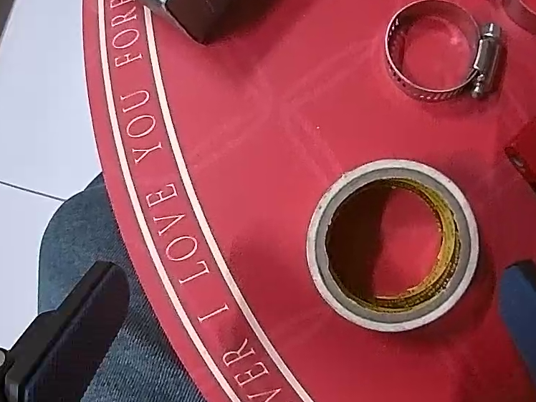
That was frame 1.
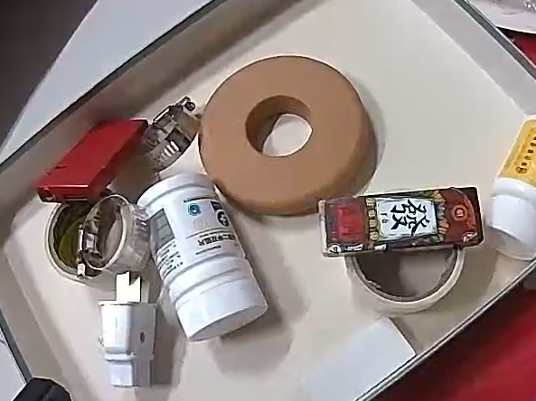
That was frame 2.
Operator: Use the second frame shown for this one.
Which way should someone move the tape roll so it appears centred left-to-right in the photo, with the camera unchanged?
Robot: Left
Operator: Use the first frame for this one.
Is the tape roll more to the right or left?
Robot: Right
